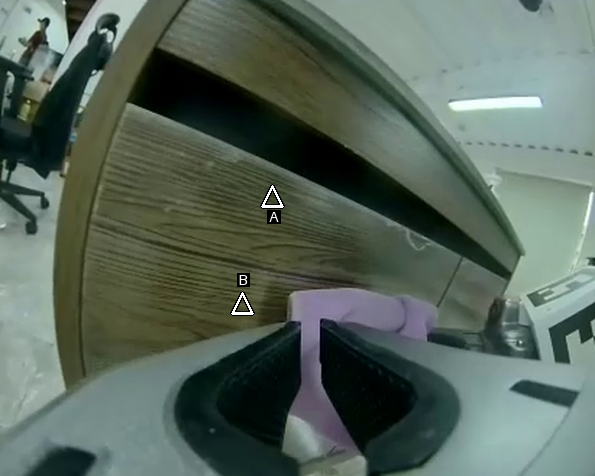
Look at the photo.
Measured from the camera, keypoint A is 12.5 centimeters away.
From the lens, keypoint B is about 14.3 centimeters away.
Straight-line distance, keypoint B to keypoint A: 7.3 centimeters.
